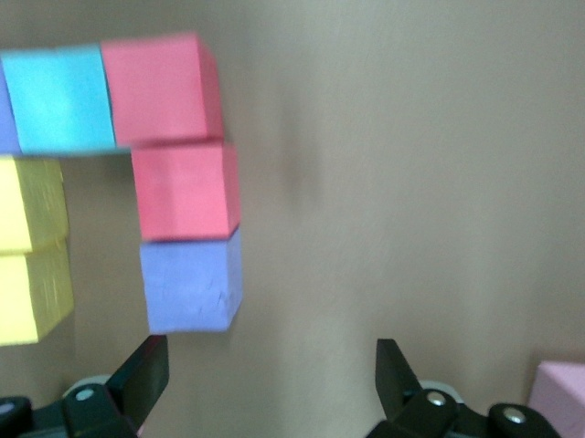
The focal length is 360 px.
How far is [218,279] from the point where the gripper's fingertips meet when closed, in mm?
87

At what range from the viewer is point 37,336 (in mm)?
246

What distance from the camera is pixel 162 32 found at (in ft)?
0.869

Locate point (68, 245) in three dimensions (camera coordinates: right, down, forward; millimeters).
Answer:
(-190, 19, 293)

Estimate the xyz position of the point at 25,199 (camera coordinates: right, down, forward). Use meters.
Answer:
(-0.179, -0.016, 0.232)

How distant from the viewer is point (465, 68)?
0.270m

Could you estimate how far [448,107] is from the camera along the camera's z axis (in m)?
0.275

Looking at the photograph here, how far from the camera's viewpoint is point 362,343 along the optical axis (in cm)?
31.0

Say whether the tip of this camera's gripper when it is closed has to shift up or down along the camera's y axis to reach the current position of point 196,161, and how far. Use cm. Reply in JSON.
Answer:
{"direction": "up", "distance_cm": 10.2}

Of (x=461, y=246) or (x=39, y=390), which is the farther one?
(x=39, y=390)

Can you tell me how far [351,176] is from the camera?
285 mm

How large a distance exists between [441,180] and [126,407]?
26.1 centimetres

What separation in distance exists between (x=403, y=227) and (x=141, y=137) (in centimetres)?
20.7

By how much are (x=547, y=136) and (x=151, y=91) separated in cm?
29.6

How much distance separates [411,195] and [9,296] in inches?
11.81

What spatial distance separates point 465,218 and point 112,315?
1.018 feet

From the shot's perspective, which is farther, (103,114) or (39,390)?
(39,390)

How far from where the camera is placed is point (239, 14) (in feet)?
0.863

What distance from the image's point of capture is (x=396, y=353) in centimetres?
13.5

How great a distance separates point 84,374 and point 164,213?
0.638 feet

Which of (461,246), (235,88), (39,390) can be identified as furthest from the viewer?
(39,390)

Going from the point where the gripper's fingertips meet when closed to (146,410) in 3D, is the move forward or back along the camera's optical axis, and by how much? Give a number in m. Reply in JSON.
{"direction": "back", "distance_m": 0.035}

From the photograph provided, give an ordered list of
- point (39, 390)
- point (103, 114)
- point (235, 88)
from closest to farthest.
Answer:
point (103, 114), point (235, 88), point (39, 390)

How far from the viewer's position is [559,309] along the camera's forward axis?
1.002 feet

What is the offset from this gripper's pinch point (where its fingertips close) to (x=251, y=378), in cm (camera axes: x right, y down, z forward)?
(-2.9, 7.7, 15.1)

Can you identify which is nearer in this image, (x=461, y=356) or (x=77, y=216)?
(x=77, y=216)

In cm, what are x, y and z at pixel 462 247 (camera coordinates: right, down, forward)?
(14.0, 2.1, 29.5)
